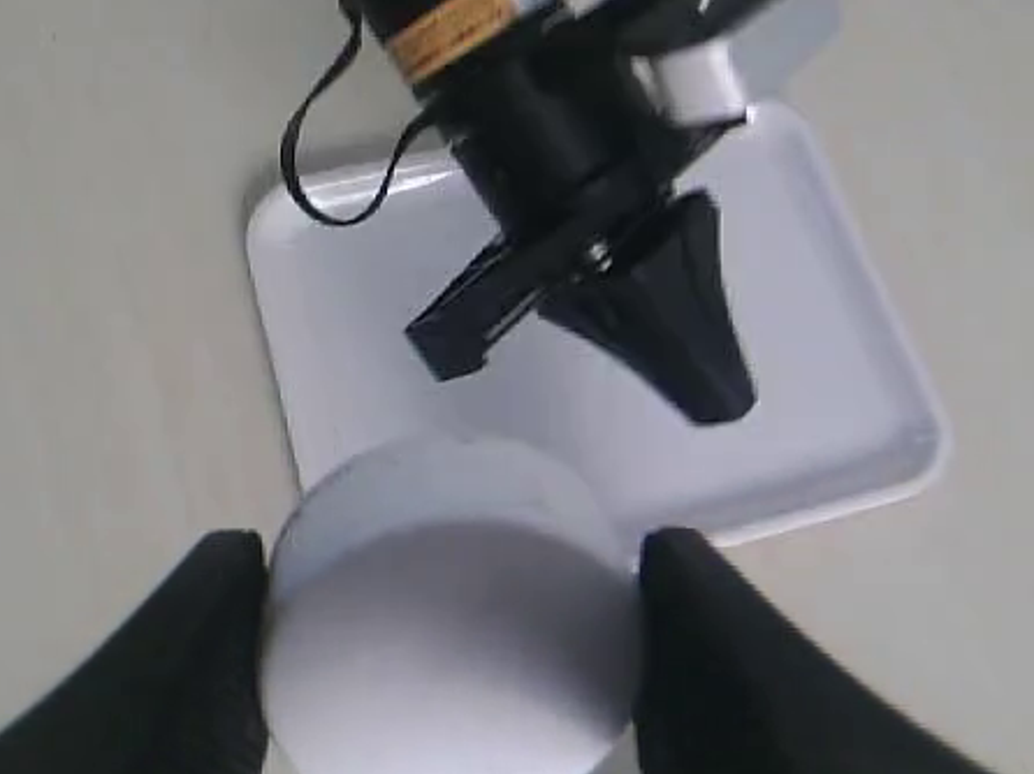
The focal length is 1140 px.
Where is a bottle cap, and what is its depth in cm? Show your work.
Position in the image: (446, 636)
Endpoints: (265, 632), (638, 632)
Size in the image = 638 − 265 = 373 px
True size ≈ 3.5 cm
Depth = focal length × true size / size in the image = 1140 × 3.5 / 373 = 10.7 cm
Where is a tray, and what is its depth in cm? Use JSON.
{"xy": [840, 367], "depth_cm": 48.5}
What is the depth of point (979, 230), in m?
0.52
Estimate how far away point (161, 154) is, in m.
0.51
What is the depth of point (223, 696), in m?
0.10
